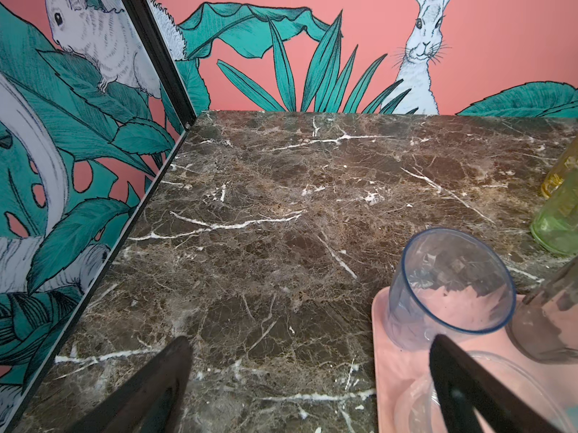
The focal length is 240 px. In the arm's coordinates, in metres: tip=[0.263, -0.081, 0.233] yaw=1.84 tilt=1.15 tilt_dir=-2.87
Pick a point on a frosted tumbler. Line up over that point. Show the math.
Frosted tumbler: at (443, 260)
Where the gripper would land: (308, 395)
Gap right in the image ≈ 0.130 m
Gap up in the image ≈ 0.089 m
Image right, in the arm's axes = (cos(yaw), sin(yaw)) = (cos(1.84), sin(1.84)) = (-0.266, 0.964)
Image up, in the arm's axes = (-sin(yaw), cos(yaw)) = (-0.964, -0.266)
Move = gap right × image right + gap up × image up = 0.130 × (-0.266, 0.964) + 0.089 × (-0.964, -0.266) = (-0.120, 0.102) m
Goal = tip + move = (0.263, -0.081) + (-0.120, 0.102) = (0.143, 0.021) m
Distance to move = √((-0.120)² + 0.102²) = 0.157 m
Lined up before moving (within 0.02 m)? 0.157 ≥ 0.02, so no
